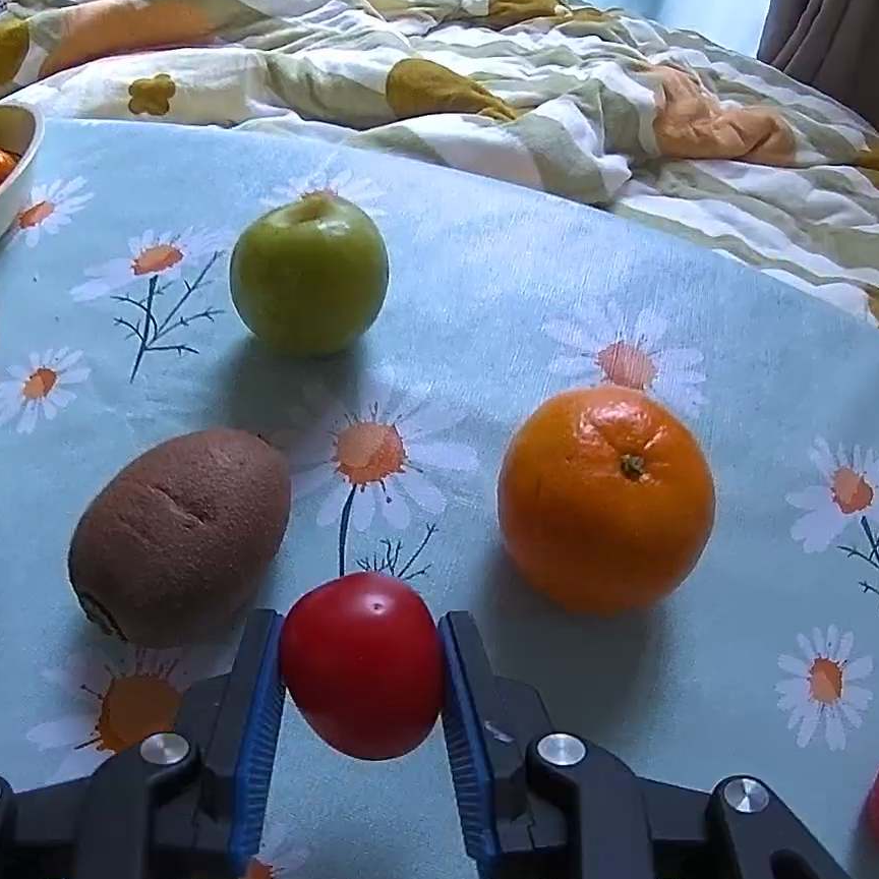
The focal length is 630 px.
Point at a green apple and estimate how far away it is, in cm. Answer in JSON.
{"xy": [311, 264], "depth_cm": 17.4}
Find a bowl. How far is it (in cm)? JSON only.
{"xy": [11, 125], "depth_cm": 28.9}
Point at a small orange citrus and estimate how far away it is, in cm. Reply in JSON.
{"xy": [605, 502], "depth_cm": 13.2}
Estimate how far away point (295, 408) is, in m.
0.20
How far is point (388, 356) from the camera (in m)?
0.21
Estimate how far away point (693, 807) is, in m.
0.07
